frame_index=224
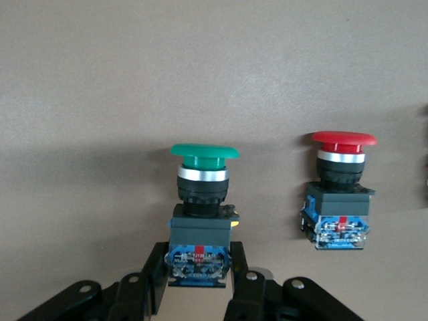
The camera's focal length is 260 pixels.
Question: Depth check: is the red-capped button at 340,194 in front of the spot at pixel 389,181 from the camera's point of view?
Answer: Yes

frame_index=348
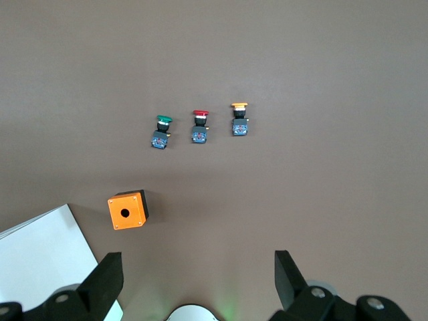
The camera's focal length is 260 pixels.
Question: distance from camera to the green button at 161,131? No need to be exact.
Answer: 636 mm or so.

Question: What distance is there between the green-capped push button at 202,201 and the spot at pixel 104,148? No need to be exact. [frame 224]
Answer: ~89 mm

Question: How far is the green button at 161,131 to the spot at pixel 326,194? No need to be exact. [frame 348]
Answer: I'd say 453 mm.

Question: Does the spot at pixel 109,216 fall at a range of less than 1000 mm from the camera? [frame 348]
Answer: Yes

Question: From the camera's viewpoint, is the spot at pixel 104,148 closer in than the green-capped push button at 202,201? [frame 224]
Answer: No

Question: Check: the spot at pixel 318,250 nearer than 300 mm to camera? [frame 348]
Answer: No

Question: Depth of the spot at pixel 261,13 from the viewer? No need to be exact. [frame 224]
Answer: About 171 mm from the camera.

